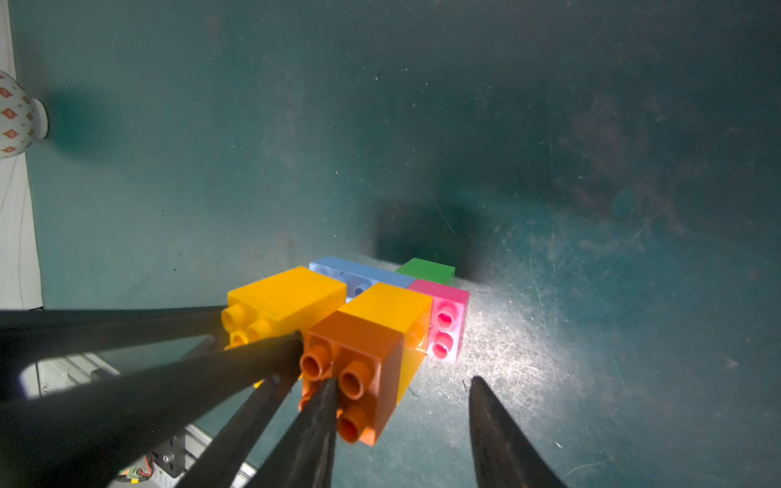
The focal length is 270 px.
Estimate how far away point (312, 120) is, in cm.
21.2
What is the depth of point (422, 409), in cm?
21.3
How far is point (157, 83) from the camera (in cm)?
27.0
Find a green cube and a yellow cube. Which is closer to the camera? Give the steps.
Green cube: at (419, 268), depth ≈ 17.0 cm
Yellow cube: at (275, 307), depth ≈ 10.1 cm
Depths: 10.1 < 17.0
Answer: yellow cube
